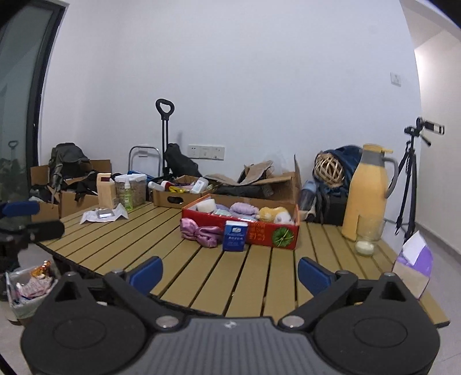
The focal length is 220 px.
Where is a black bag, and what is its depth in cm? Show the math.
Position in the image: (181, 166)
Edge pixels: (172, 172), (188, 157)
Size in pixels = √((188 - 172)² + (172 - 157)²) = 22 px
True size ≈ 12.5 cm
Depth = focal length × true size / size in pixels = 220 × 12.5 / 22 = 125.0 cm
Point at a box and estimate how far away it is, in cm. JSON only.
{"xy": [263, 233], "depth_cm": 53.9}
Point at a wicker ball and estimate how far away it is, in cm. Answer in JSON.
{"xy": [328, 171], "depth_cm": 105.1}
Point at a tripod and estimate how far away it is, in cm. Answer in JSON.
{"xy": [408, 159], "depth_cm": 81.6}
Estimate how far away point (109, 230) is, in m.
0.582
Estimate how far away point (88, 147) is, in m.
1.542
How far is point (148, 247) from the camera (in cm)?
50.4
